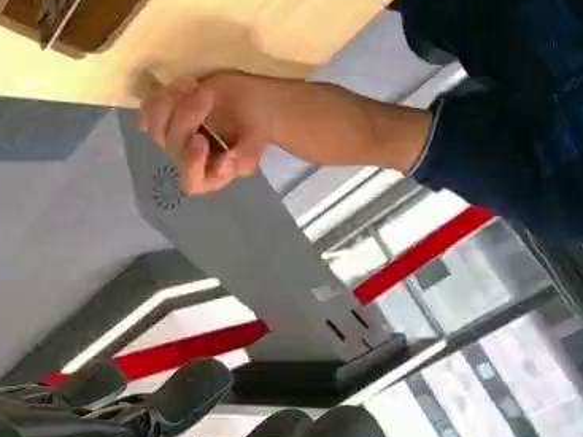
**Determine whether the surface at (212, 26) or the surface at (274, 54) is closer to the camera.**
the surface at (212, 26)

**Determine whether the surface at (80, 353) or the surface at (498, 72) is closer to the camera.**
the surface at (498, 72)

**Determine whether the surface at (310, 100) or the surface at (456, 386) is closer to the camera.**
the surface at (310, 100)

